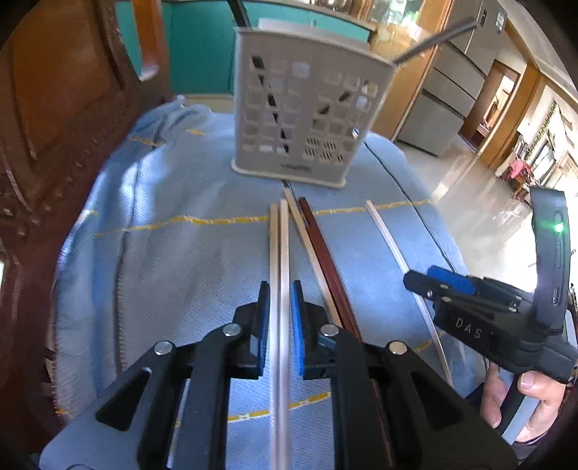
Give the 3D distance separating the blue cloth near (188, 260) and the surface at (286, 146).
Answer:
14.3 centimetres
Where along the depth axis is the blue cloth near (188, 260), counting from the camera?
Answer:
16.3 centimetres
Estimate depth: the surface at (170, 324).
Answer:
13.3 centimetres
For this photo, is the white slotted utensil basket near (307, 116) or the surface at (449, 179) closer to the camera?
Answer:
the white slotted utensil basket near (307, 116)
How much is the distance from the surface at (311, 351) to the white slotted utensil basket near (307, 116)?
Answer:
18.8 centimetres
distance from camera to the surface at (254, 161)?
Answer:
23.0 centimetres
depth check: the surface at (246, 374) beyond the surface at (341, 303)? Reply YES or NO.
Answer:
NO
